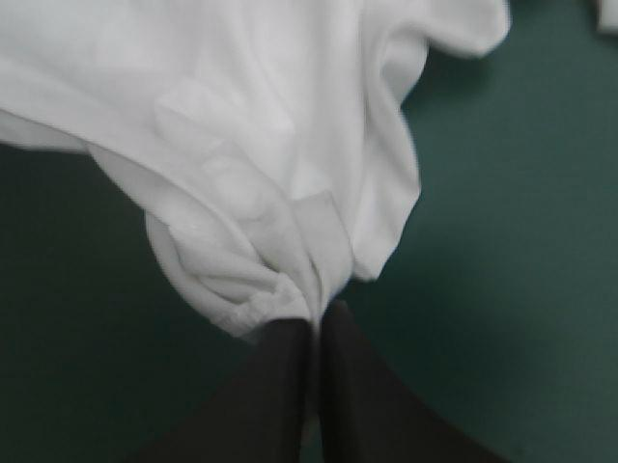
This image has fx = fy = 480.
depth from camera for the spot at pixel (458, 200)
(A) 18.7 cm
(B) 11.1 cm
(C) 31.6 cm
(A) 18.7 cm
Which has the larger distance to the camera, the spot at pixel (59, 291) or the spot at pixel (313, 28)?
(A) the spot at pixel (59, 291)
(B) the spot at pixel (313, 28)
(A) the spot at pixel (59, 291)
Report the depth value at the spot at pixel (372, 315).
(A) 9.1 cm
(B) 6.3 cm
(C) 18.9 cm
(D) 13.1 cm
(C) 18.9 cm
i need the depth for the spot at pixel (567, 148)
(A) 32.3 cm
(B) 57.3 cm
(C) 101.6 cm
(D) 18.2 cm
(D) 18.2 cm
Between the spot at pixel (294, 384) and the spot at pixel (372, 315), what's the distance?
(A) 16.2 cm
(B) 10.9 cm
(B) 10.9 cm
For this image, is the spot at pixel (294, 384) less than 4 cm away from the camera?
(A) Yes
(B) No
(B) No
How far back from the lens is the spot at pixel (464, 19)?
(A) 41.3 cm
(B) 64.4 cm
(C) 26.5 cm
(D) 17.1 cm
(D) 17.1 cm
